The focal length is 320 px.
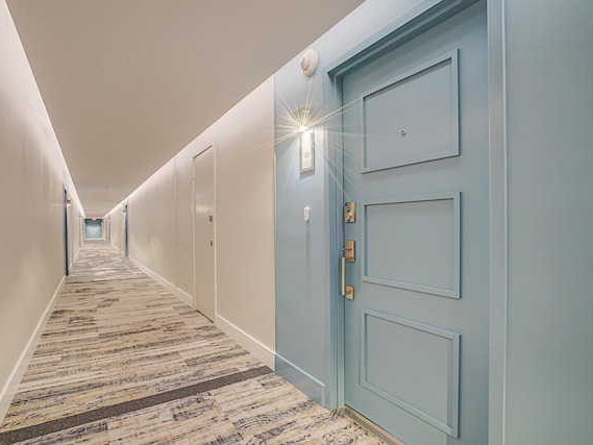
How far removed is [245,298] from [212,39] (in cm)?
234

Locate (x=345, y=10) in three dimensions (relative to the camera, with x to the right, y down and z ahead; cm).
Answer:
(27, -118, 179)

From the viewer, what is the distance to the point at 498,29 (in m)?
1.23

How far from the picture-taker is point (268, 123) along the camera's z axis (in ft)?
9.46

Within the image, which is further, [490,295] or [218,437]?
[218,437]

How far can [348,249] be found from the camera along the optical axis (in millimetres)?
2102

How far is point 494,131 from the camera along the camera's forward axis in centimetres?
125

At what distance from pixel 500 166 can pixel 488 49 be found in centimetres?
47

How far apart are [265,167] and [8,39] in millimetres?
2133

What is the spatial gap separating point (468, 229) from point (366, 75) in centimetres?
114

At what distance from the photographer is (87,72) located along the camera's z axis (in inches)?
97.0

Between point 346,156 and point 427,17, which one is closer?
point 427,17

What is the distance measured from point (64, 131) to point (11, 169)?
6.15ft

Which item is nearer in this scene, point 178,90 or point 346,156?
point 346,156

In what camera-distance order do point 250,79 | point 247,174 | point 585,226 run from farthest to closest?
point 247,174 → point 250,79 → point 585,226

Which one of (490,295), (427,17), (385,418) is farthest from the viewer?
(385,418)

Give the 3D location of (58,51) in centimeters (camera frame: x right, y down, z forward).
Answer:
(-160, -115, 215)

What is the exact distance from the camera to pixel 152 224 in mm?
8103

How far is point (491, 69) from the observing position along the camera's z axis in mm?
1259

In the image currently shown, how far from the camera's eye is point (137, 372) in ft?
9.07

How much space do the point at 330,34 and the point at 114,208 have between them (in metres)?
18.5

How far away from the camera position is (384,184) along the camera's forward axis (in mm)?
1856

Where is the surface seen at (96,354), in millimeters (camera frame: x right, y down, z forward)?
(-1964, 1299, 3135)
